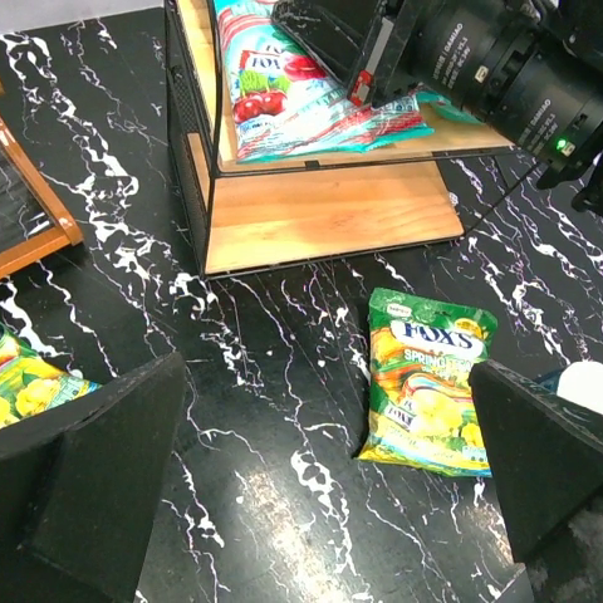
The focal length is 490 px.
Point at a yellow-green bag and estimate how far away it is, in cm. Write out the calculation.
Position in the image: (427, 396)
Endpoints: (424, 468), (435, 300)
Size in the image = √((435 − 424)² + (468 − 300)²) = 168 px
Actual size ≈ 15.9 cm
Depth = focal length × actual size ÷ size in the image = 490 × 15.9 ÷ 168 = 46.4 cm
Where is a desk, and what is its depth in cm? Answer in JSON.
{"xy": [248, 377], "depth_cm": 43.1}
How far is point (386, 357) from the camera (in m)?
0.449
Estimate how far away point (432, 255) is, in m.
0.539
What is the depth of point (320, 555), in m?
0.396
